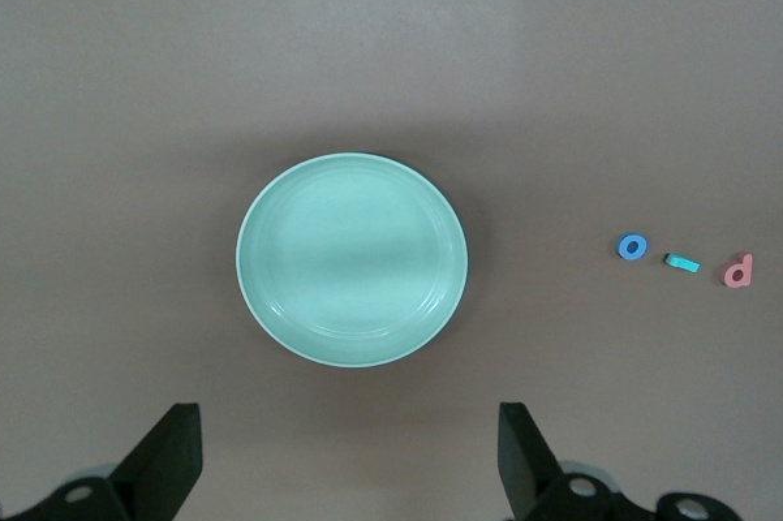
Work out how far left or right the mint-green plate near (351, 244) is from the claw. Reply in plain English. The lateral offset of the mint-green plate near (351, 244) from the gripper fingertips is 0.019 metres to the left.
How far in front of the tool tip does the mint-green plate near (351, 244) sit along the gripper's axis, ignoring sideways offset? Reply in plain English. The forward distance from the fingertips along the gripper's axis to the mint-green plate near (351, 244) is 0.290 metres.
